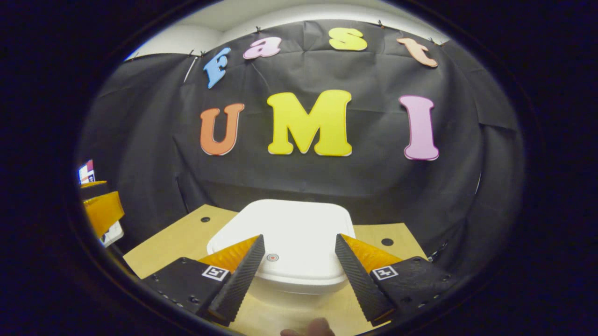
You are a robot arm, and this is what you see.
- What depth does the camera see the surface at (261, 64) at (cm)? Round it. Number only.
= 55
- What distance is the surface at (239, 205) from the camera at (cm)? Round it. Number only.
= 73
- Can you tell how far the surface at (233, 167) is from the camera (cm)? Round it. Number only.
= 68
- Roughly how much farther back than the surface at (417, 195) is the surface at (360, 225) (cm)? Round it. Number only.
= 12
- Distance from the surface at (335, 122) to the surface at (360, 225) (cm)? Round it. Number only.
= 52
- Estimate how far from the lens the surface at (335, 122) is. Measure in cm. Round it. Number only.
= 54
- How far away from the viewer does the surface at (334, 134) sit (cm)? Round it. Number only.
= 55
